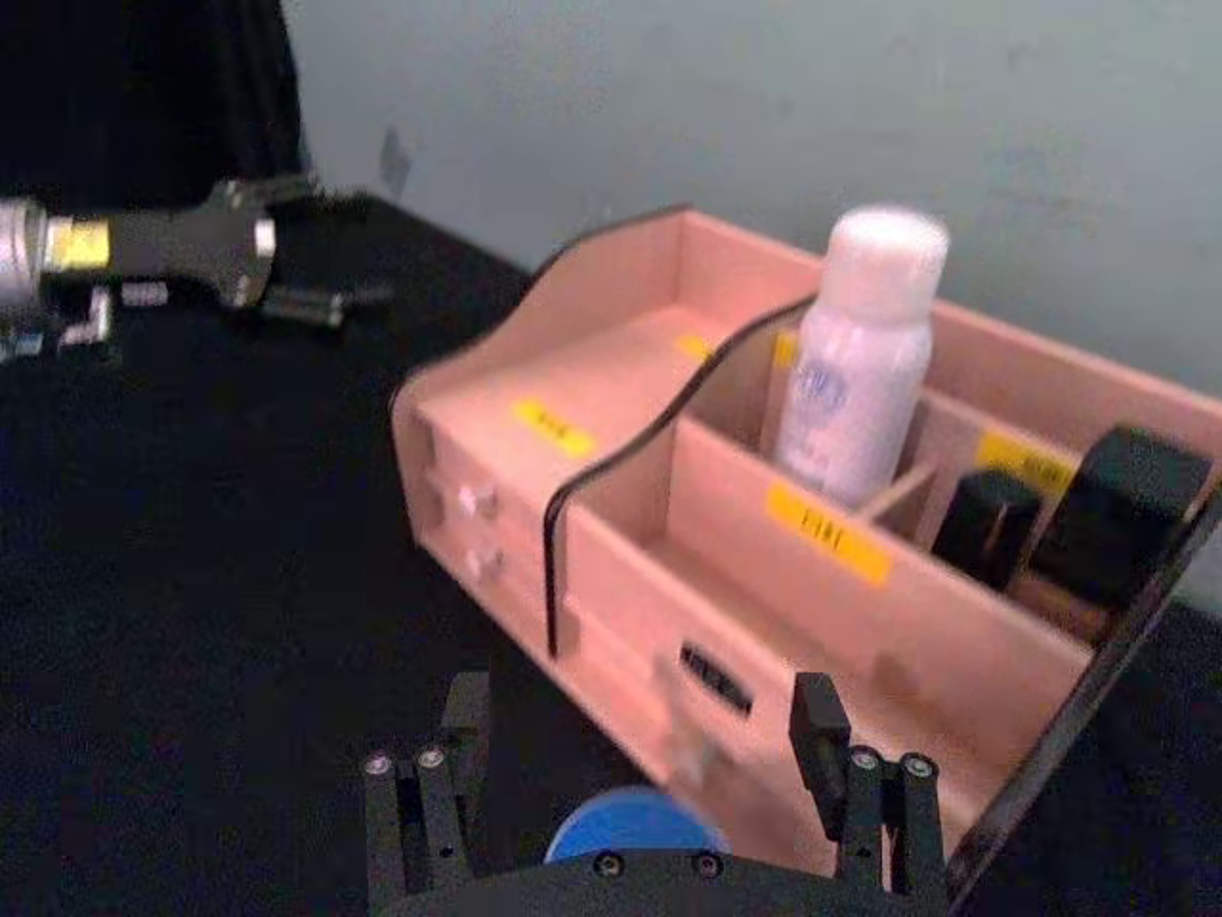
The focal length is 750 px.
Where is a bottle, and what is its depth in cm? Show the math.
Location: (867, 335)
Edge pixels: (819, 489), (906, 210)
Apparent span = √((906 - 819)² + (489 - 210)²) = 292 px
True span ≈ 9.6 cm
Distance from the camera = focal length × true span / apparent span = 750 × 9.6 / 292 = 24.7 cm
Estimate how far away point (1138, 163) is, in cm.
32.3
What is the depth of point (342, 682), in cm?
31.9
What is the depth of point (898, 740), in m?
0.254
